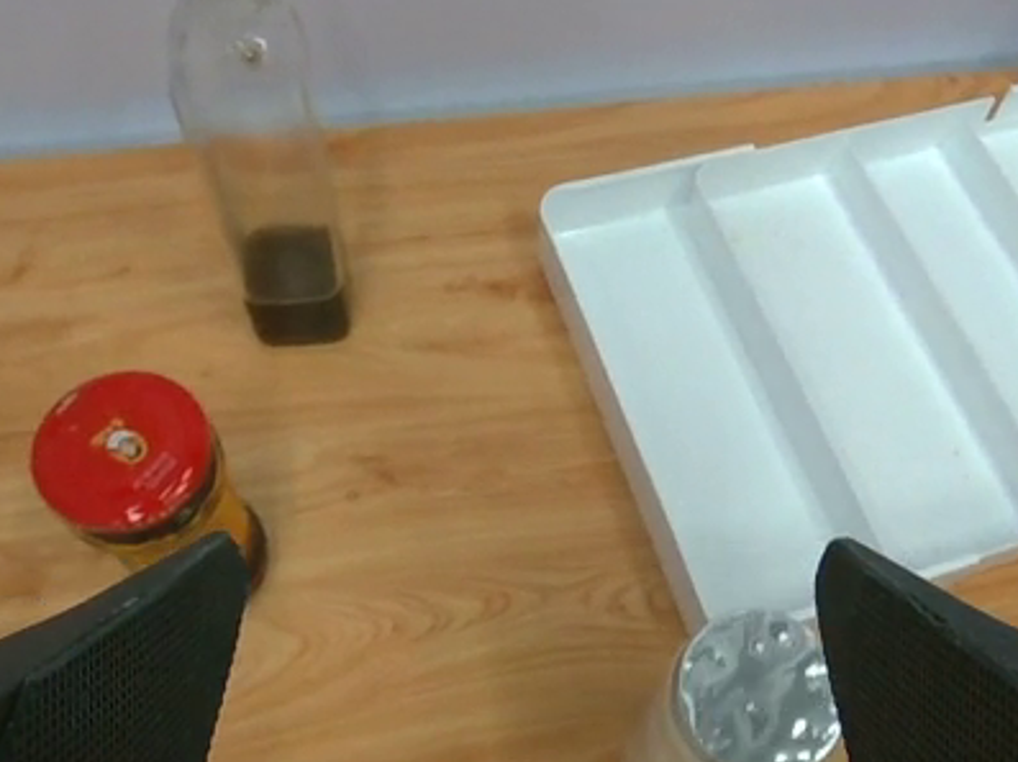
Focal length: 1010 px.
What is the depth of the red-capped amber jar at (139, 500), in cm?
37.1
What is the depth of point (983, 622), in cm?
10.8
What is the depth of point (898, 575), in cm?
12.5
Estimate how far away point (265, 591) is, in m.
0.492
